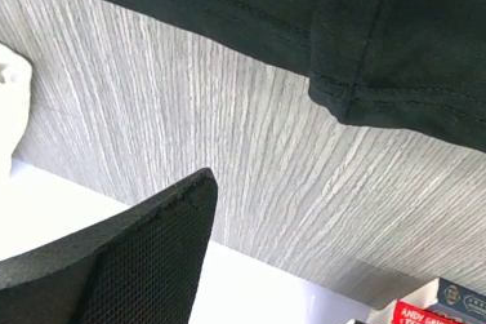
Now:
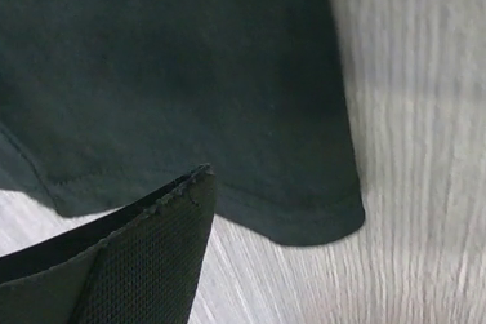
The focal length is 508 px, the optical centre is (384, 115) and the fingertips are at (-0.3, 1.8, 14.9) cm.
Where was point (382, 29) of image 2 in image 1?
out of view
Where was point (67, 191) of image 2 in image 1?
[373, 98]
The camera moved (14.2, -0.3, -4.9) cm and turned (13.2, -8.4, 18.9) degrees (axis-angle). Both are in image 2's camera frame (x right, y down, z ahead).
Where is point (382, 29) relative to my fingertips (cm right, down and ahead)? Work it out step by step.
In image 1: out of view, so can't triangulate
Estimated depth ≈ 13.8 cm
Right of the camera = (x - centre x) × depth / focal length = (382 - 384) × 13.8 / 508 = -0.1 cm
Down from the camera = (y - centre y) × depth / focal length = (29 - 115) × 13.8 / 508 = -2.3 cm
From the fingertips = (right, down, depth) - fingertips = (-0.1, -2.3, 13.8) - (-0.3, 1.8, 14.9) = (0.2, -4.1, -1.1) cm
Between the fingers? no
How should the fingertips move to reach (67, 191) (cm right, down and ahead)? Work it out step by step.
In image 1: (373, 98)
Lens distortion: small
With the camera's turn undone = (373, 98) rotated by (-13.2, 8.4, -18.9) degrees = (462, 207)
Parallax in x = 462 - 67 = 395 px
Pixels from centre = 462 - 384 = 78 px
Depth = (focal length × move right - pixels from centre × move ahead) / parallax = (508 × 14.2 - 78 × (-4.9)) / 395 = (7213.6 - (-382.2)) / 395 = 7595.8 / 395 = 19.2 cm
Right of the camera = (x - centre x) × depth / focal length = (67 - 384) × 19.2 / 508 = -12.0 cm
Down from the camera = (y - centre y) × depth / focal length = (191 - 115) × 19.2 / 508 = 2.9 cm
From the fingertips = (right, down, depth) - fingertips = (-12.0, 2.9, 19.2) - (-0.3, 1.8, 14.9) = (-11.7, 1.1, 4.3) cm
Between the fingers? no
